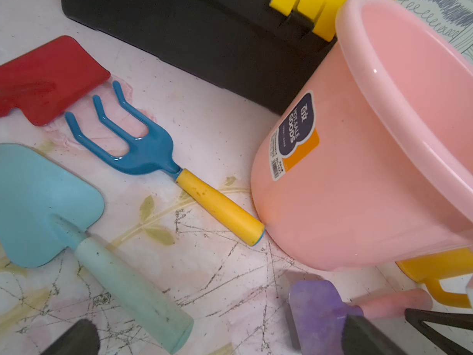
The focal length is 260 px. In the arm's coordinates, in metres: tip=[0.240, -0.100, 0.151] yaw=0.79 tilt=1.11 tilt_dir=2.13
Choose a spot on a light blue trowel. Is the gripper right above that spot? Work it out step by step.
Light blue trowel: at (43, 207)
Where the gripper would land: (146, 352)
Error right in the picture ≈ -0.098 m
Error up in the picture ≈ 0.090 m
Picture right, in the arm's axes = (cos(yaw), sin(yaw)) = (cos(0.79), sin(0.79)) = (0.704, 0.710)
Picture up, in the arm's axes = (-sin(yaw), cos(yaw)) = (-0.710, 0.704)
Move = error right * picture right + error up * picture up = -0.098 * (0.704, 0.710) + 0.090 * (-0.710, 0.704) = (-0.133, -0.006) m
New position = tip + move = (0.240, -0.100) + (-0.133, -0.006) = (0.107, -0.106) m
Distance to move = sqrt((-0.133)^2 + (-0.006)^2) = 0.133 m
Lined up (within 0.02 m)? 0.133 >= 0.02, so no
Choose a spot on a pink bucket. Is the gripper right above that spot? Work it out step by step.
Pink bucket: at (401, 167)
Where the gripper would land: (146, 352)
Error right in the picture ≈ 0.097 m
Error up in the picture ≈ 0.078 m
Picture right, in the arm's axes = (cos(yaw), sin(yaw)) = (cos(0.79), sin(0.79)) = (0.704, 0.710)
Picture up, in the arm's axes = (-sin(yaw), cos(yaw)) = (-0.710, 0.704)
Move = error right * picture right + error up * picture up = 0.097 * (0.704, 0.710) + 0.078 * (-0.710, 0.704) = (0.013, 0.124) m
New position = tip + move = (0.240, -0.100) + (0.013, 0.124) = (0.253, 0.024) m
Distance to move = sqrt(0.013^2 + 0.124^2) = 0.125 m
Lined up (within 0.02 m)? 0.125 >= 0.02, so no
